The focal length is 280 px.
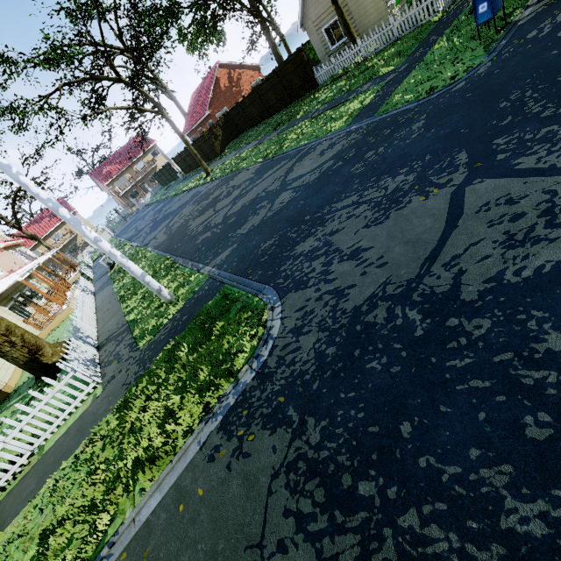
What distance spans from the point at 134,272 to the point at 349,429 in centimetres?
694

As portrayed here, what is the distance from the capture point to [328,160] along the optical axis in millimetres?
8859

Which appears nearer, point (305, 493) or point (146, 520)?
point (305, 493)

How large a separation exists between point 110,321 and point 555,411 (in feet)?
40.1

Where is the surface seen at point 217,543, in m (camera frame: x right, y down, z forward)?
(-0.66, 2.76, 2.94)

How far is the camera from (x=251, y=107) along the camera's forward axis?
960 inches

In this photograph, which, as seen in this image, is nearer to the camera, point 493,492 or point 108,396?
point 493,492

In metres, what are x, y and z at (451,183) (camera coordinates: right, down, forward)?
(2.81, -1.59, 4.60)

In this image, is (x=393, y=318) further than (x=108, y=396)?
No

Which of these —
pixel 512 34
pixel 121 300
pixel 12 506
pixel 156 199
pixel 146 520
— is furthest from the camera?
pixel 156 199

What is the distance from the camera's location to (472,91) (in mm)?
6316

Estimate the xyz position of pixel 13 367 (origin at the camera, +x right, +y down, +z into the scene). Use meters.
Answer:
(-12.70, 4.15, 13.35)

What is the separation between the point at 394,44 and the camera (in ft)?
45.1

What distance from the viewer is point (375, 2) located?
1662cm

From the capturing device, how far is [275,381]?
397cm

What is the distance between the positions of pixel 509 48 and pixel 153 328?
37.0ft

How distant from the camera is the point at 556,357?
233 centimetres

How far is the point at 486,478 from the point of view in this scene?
2.10 meters

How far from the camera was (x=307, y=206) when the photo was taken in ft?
24.4

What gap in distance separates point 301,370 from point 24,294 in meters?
24.1

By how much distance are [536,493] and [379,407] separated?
1237 millimetres

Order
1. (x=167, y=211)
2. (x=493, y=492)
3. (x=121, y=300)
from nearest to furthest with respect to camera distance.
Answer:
(x=493, y=492) → (x=121, y=300) → (x=167, y=211)

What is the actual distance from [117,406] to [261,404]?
13.3ft
